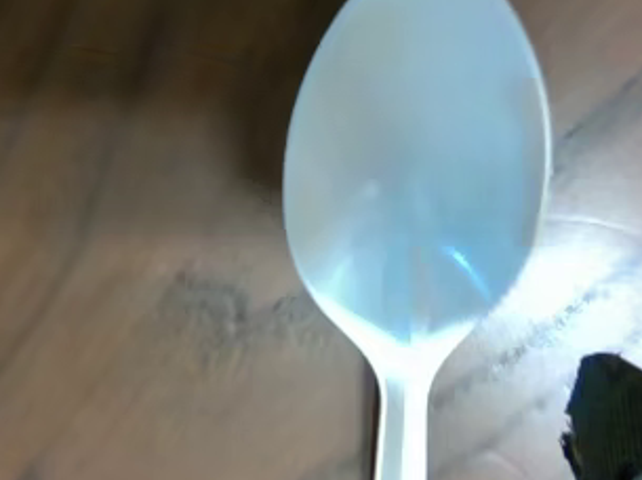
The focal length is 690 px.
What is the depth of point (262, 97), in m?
0.103
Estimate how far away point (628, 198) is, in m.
0.105
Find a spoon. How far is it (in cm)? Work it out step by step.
Position in the image: (417, 150)
Endpoints: (289, 243), (531, 243)
Size in pixels = 531 - 289 = 242 px
Actual size ≈ 3.5 cm
Depth = focal length * actual size / size in pixels = 690 * 3.5 / 242 = 10.0 cm
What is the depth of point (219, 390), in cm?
12.2
